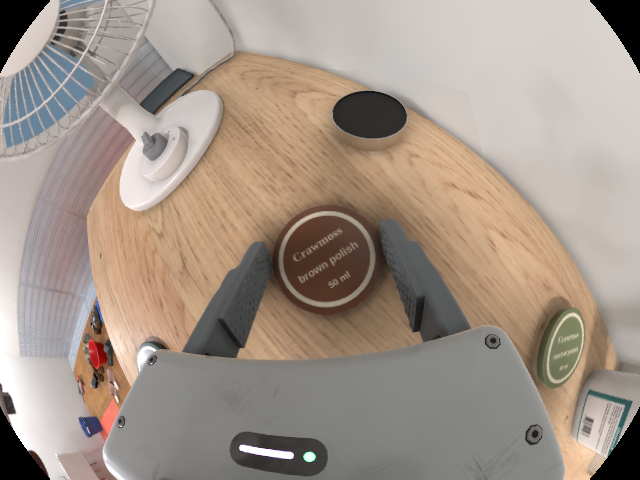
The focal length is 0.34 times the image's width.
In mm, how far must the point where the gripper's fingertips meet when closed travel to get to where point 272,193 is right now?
71

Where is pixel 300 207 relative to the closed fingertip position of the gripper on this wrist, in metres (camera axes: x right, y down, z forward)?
(-0.018, -0.028, 0.029)

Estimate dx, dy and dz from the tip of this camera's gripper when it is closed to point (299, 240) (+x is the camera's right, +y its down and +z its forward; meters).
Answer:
(-0.016, -0.001, 0.000)

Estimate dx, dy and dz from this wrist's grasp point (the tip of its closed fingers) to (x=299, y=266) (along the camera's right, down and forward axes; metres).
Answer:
(-0.016, 0.016, -0.004)

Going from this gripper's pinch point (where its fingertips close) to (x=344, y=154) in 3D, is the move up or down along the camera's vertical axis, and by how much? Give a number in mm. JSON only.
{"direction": "up", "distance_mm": 77}

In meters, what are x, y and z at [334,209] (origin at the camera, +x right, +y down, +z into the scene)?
(0.010, -0.021, 0.148)

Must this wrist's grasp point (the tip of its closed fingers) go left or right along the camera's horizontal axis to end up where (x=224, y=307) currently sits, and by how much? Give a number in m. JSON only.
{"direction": "left", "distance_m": 0.045}

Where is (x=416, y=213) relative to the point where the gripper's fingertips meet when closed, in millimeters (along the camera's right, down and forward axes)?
(72, -22, 10)

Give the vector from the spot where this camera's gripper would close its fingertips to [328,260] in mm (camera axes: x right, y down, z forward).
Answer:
(3, 12, -7)

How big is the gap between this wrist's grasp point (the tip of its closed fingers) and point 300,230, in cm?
1.8

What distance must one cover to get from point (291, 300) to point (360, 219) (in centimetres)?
7.0

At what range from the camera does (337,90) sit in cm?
20.7

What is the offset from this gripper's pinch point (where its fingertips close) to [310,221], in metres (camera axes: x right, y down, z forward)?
(-0.009, -0.014, 0.002)

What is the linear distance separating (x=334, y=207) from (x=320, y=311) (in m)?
0.07

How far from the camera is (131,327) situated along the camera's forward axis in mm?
179

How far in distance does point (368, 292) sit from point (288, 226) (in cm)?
7.0

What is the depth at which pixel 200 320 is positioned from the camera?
0.263 ft

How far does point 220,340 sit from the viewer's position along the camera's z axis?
7.9cm

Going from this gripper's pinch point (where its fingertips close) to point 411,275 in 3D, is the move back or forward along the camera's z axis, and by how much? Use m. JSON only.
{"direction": "back", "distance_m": 0.065}

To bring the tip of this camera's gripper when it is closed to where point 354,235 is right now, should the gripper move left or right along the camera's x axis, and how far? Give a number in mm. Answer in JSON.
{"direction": "right", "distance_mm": 20}
